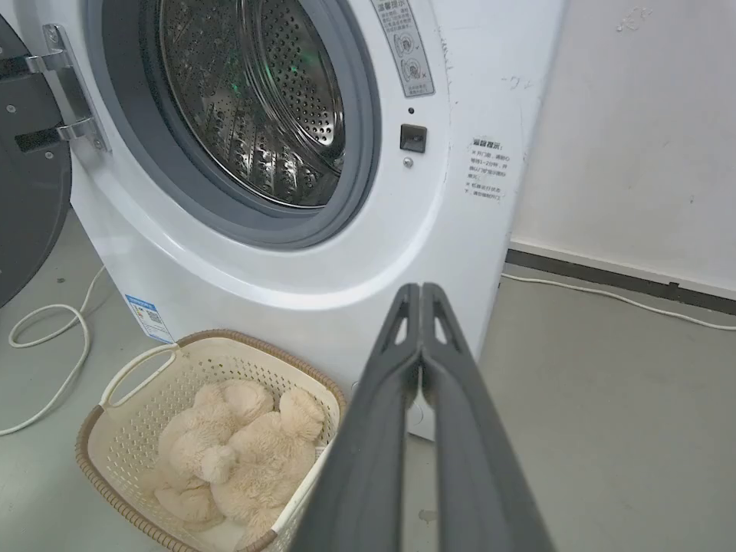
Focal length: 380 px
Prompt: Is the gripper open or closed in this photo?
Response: The gripper is closed.

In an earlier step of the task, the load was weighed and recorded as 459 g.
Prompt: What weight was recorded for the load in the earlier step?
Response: The recorded weight of the load was 459 g.

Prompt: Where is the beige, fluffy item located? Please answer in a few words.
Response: In the basket

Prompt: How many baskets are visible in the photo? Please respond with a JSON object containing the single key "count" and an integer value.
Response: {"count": 1}

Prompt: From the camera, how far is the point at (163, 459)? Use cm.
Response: 51.3

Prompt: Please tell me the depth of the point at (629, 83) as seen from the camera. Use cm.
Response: 62.2

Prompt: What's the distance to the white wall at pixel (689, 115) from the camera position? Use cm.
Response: 60.4

